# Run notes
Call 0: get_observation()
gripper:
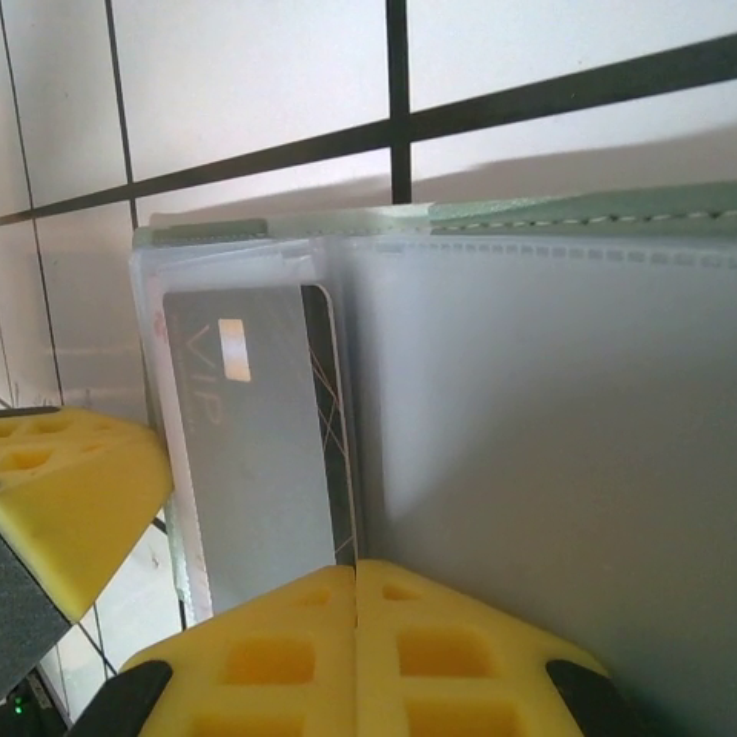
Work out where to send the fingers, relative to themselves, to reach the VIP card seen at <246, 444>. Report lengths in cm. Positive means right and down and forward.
(-2.0, -1.0, 2.8)

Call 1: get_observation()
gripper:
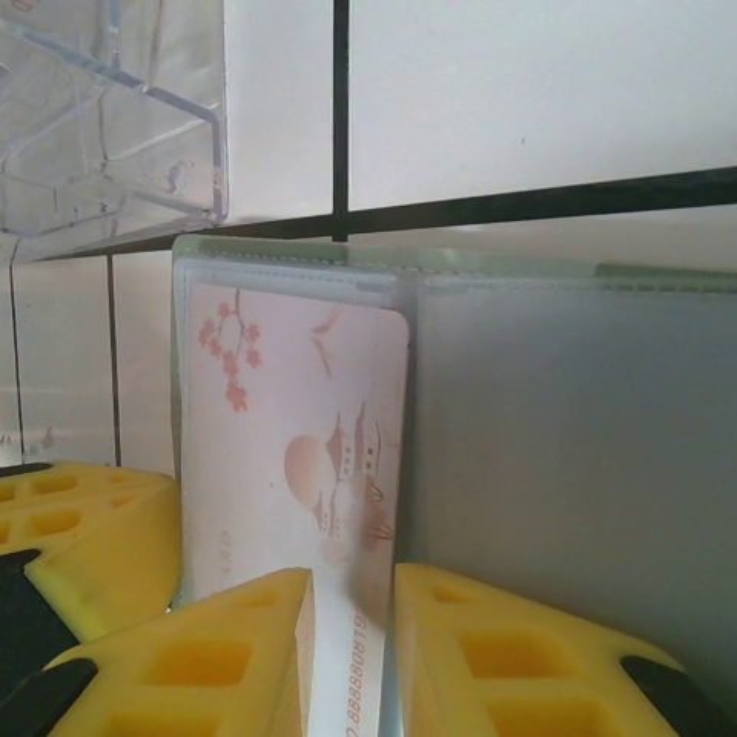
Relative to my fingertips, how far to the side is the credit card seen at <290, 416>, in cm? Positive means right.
-1.2

